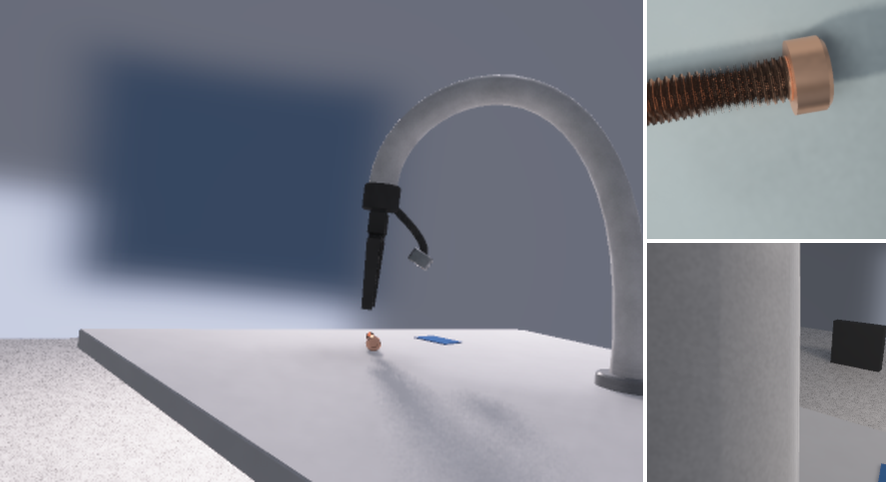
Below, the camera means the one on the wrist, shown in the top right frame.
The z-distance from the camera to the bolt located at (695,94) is 14 cm.
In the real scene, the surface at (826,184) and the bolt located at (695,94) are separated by 7 cm, point to point.
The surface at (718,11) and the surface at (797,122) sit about 5 cm from each other.
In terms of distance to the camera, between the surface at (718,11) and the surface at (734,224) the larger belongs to the surface at (734,224).
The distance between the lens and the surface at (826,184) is 19 cm.
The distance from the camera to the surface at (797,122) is 17 cm.
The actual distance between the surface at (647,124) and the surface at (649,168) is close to 3 cm.
